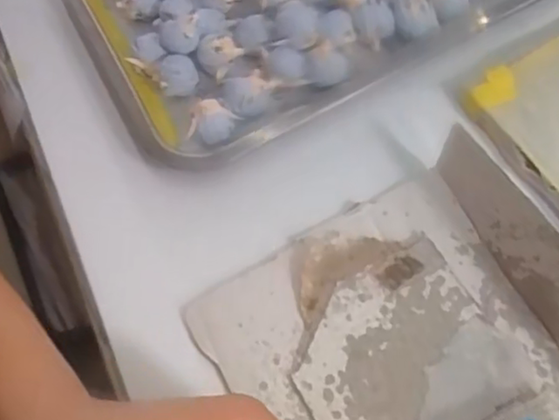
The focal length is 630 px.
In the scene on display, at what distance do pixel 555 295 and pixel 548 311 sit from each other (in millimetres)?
13

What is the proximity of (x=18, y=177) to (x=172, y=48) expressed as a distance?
921mm

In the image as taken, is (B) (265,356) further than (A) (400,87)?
No

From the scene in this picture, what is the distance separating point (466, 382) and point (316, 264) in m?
0.096

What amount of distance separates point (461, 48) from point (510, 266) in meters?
0.154

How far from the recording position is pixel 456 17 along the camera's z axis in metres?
0.412

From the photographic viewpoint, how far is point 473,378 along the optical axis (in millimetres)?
320

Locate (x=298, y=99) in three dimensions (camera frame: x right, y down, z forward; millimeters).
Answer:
(13, -73, 408)

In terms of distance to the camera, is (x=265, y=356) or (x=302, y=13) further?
(x=302, y=13)

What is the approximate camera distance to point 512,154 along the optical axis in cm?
36.4

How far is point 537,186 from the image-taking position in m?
0.350

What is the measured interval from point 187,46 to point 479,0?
0.652ft

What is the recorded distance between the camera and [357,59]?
16.24 inches

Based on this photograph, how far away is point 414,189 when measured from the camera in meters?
0.367

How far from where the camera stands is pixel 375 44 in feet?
1.351

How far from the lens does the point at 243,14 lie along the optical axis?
1.394 ft

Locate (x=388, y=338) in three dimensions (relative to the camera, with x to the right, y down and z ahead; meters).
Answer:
(0.056, 0.064, 0.334)

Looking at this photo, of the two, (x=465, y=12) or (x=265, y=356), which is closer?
(x=265, y=356)

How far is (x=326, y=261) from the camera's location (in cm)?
35.4

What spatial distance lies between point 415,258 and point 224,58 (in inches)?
6.99

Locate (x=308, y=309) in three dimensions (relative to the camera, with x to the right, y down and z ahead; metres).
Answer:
(0.016, 0.051, 0.346)
